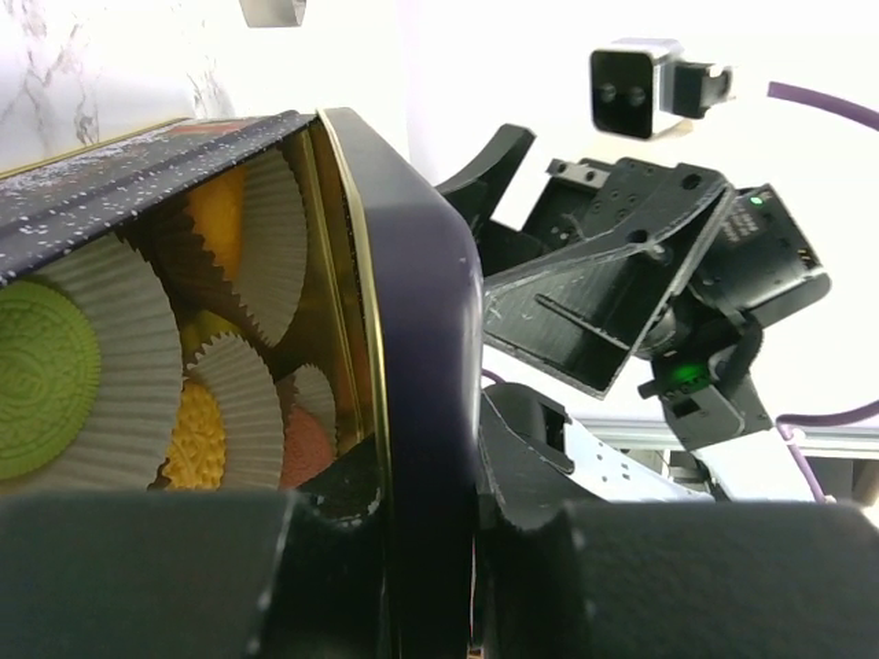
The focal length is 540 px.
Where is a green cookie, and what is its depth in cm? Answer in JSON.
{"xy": [41, 378], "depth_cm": 12.2}
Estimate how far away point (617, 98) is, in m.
0.266
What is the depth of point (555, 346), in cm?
21.5
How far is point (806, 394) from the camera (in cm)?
70.6
